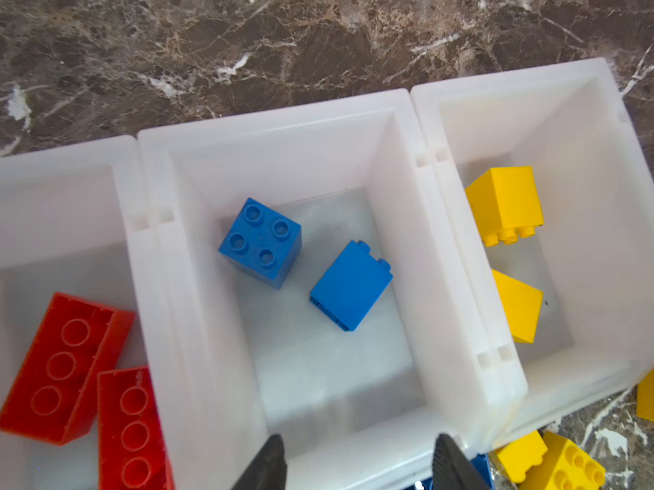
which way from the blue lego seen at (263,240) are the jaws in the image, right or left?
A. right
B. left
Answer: A. right
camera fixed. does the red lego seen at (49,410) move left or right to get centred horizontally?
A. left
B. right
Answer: B. right
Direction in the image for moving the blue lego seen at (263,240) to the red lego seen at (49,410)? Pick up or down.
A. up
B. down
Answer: B. down
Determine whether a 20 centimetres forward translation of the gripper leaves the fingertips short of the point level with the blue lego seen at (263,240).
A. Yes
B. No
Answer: B. No
